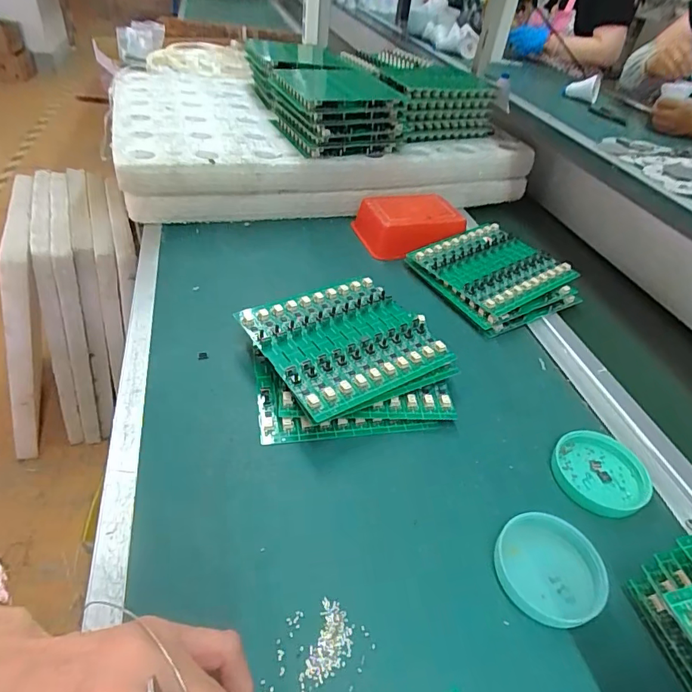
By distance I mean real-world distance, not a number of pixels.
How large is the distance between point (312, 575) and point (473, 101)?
64.0 centimetres

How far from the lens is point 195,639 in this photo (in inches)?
8.53

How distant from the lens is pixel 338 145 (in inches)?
22.90

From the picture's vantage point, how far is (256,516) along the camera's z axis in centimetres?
30.0

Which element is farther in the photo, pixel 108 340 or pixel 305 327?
pixel 108 340

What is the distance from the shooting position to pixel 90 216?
92.8 cm

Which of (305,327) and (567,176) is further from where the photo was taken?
(567,176)

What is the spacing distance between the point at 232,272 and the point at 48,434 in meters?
0.905

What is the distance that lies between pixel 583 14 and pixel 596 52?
14.0 cm

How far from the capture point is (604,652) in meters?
0.262

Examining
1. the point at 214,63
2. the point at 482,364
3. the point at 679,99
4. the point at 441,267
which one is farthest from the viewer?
the point at 679,99

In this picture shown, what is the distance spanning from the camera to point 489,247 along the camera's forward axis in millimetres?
541

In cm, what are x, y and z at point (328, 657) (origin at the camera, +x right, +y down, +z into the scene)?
(-0.9, 16.4, 24.4)

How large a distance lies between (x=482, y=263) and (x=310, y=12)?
1337 millimetres

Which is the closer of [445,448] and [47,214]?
[445,448]

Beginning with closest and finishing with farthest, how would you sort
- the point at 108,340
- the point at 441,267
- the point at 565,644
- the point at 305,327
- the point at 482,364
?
the point at 565,644 < the point at 305,327 < the point at 482,364 < the point at 441,267 < the point at 108,340

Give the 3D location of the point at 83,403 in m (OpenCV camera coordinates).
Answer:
(-0.614, 0.135, 1.088)

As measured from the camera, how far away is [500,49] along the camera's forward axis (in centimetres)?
141.7

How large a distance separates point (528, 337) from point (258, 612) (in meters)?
0.352

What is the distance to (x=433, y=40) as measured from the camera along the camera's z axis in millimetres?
2106

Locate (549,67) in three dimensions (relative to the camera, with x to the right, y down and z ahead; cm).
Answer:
(77.4, -105.9, 176.4)

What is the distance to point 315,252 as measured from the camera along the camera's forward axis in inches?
22.38

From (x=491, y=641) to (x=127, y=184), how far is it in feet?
1.762
